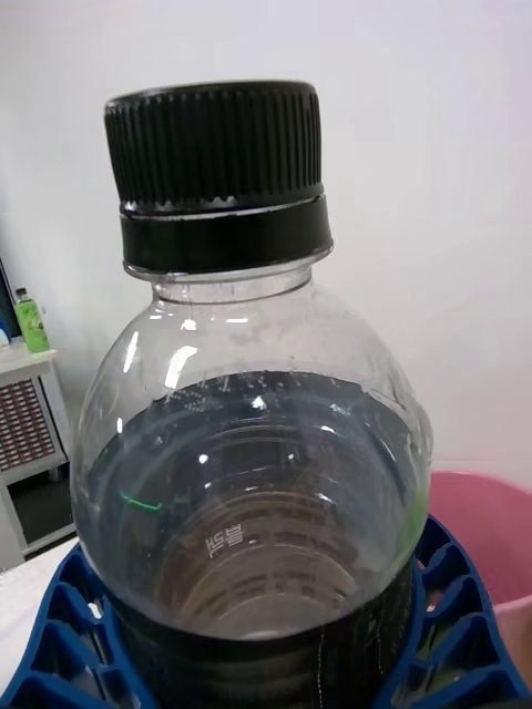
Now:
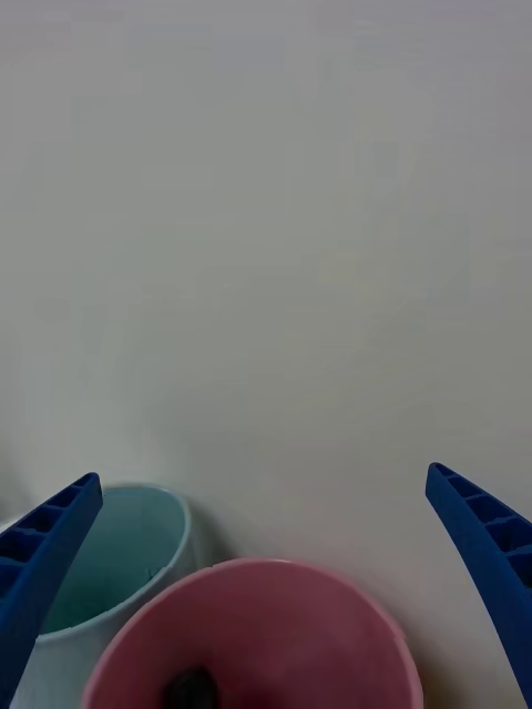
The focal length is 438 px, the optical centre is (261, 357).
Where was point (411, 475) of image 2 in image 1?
out of view
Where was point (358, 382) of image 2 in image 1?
[511, 332]
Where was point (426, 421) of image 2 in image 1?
out of view
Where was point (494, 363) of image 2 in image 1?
out of view
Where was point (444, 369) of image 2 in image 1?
out of view
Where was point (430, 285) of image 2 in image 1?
out of view
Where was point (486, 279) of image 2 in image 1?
out of view
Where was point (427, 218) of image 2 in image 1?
out of view
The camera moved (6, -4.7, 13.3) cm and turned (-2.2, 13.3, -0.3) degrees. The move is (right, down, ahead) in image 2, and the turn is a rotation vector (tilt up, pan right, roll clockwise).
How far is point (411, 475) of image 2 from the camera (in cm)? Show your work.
In image 1: out of view, so can't triangulate
Depth by eye ≈ 23.7 cm
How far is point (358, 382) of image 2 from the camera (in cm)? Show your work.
In image 1: (511, 332)
Lens distortion: small
With the camera's turn undone = (511, 332) rotated by (2.2, -13.3, 0.3) degrees = (391, 319)
Parallax in y = 319 − 382 = -63 px
Pixels from centre = 319 − 357 = -38 px
Depth = (focal length × move down − pixels from centre × move ahead) / parallax = (438 × (-4.7) − (-38) × 13.3) / (-63) = (-2058.6 − (-505.4)) / (-63) = -1553.2 / (-63) = 24.7 cm
